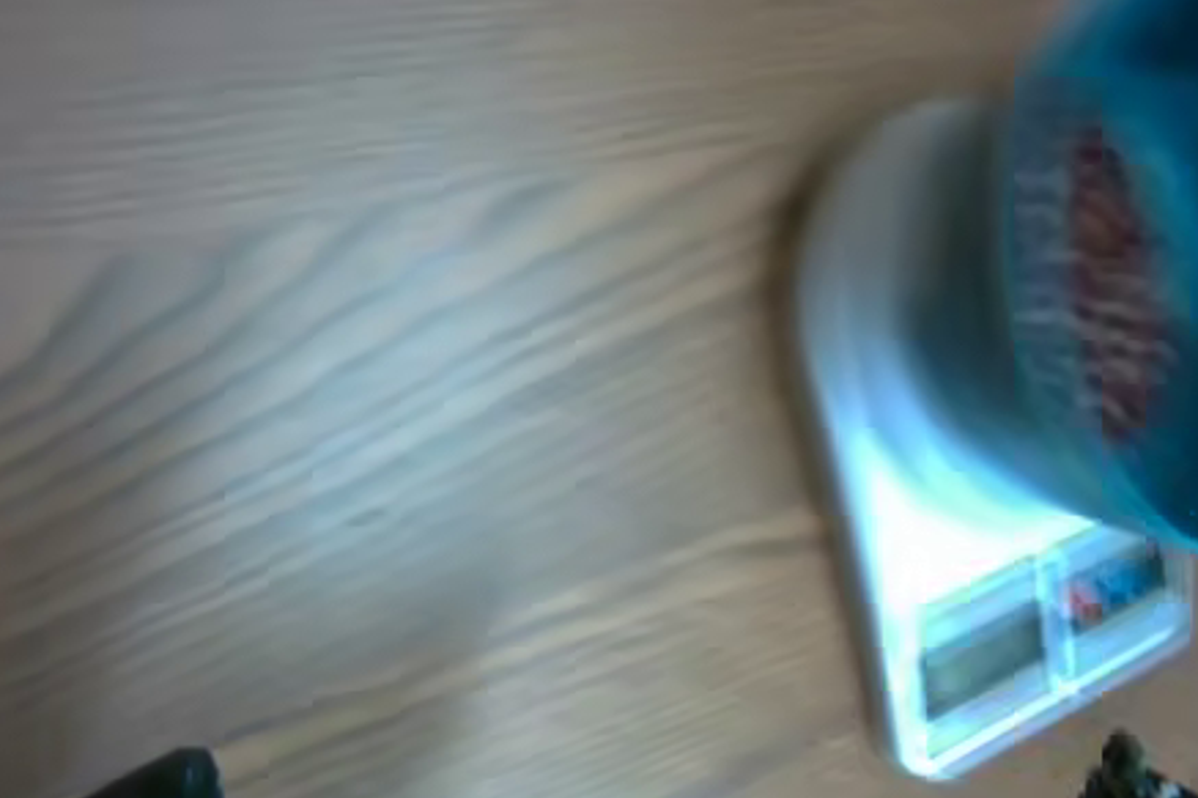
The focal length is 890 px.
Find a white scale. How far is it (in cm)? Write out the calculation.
Location: (1026, 604)
Edge pixels: (826, 190), (1063, 715)
Apparent size = sqrt((1063 - 826)^2 + (715 - 190)^2) = 576 px
Actual size ≈ 21.0 cm
Depth = focal length * actual size / apparent size = 890 * 21.0 / 576 = 32.4 cm
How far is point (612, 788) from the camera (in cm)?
26.7
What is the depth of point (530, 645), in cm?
25.6
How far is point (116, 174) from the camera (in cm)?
21.1
